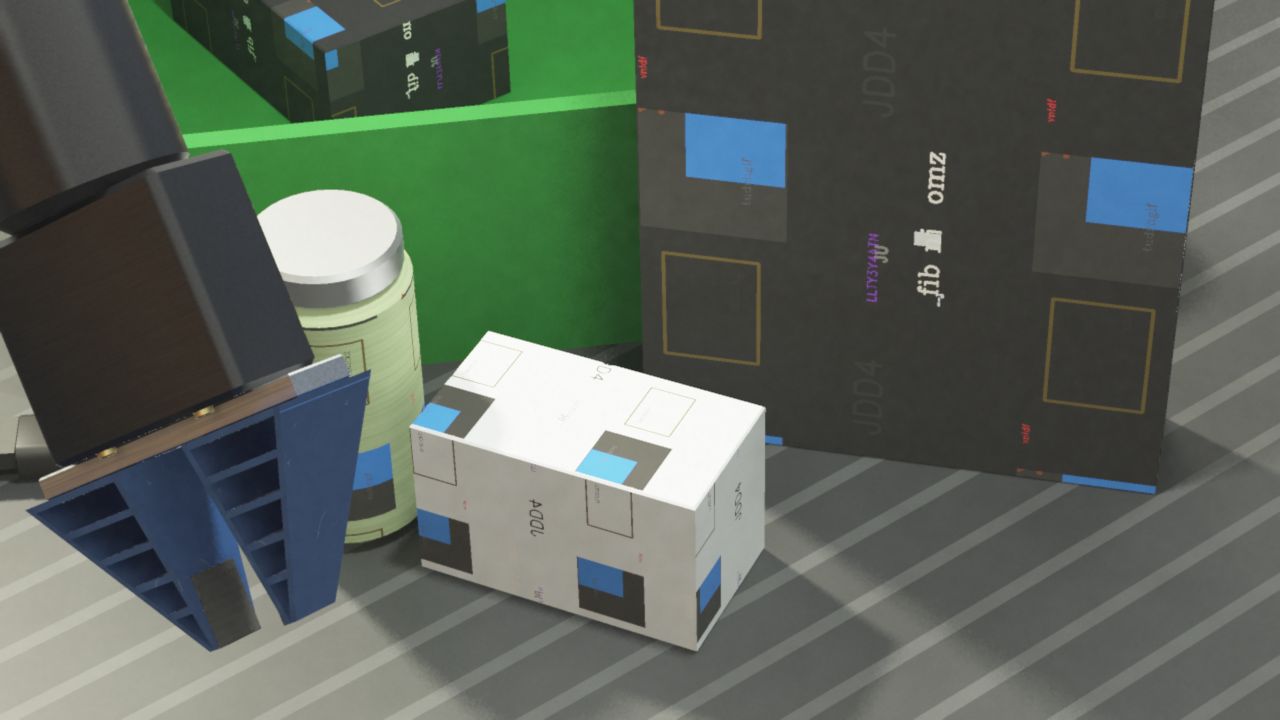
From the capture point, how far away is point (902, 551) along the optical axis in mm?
1110

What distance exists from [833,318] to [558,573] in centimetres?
14.9

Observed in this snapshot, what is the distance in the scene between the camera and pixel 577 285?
3.924ft

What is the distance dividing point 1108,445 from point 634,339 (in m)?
0.213

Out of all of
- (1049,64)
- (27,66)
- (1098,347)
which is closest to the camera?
(27,66)

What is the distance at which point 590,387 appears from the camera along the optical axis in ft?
3.545

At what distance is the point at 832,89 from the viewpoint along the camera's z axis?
105.1 centimetres

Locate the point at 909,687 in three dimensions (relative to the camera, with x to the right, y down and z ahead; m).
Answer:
(0.099, 0.120, 1.052)

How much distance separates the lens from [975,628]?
107.6 cm

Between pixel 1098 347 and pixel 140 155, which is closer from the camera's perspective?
pixel 140 155

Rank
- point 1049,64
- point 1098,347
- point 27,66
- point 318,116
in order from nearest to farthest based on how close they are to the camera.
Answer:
point 27,66, point 1049,64, point 1098,347, point 318,116

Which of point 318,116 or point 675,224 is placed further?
point 318,116

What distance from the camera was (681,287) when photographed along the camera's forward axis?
1.124 m

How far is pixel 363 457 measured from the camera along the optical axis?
1.088 meters

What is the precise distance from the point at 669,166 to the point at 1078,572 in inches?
8.70

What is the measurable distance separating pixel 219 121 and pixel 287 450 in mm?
709

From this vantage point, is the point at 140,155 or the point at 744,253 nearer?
the point at 140,155

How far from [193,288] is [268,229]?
39.5cm

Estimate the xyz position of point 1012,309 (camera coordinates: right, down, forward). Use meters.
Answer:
(0.142, -0.019, 1.093)

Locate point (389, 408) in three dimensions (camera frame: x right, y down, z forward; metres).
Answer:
(-0.095, 0.018, 1.082)

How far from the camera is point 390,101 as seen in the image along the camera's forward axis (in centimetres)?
132.6

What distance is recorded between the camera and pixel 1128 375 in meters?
1.100

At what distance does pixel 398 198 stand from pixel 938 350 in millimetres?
226
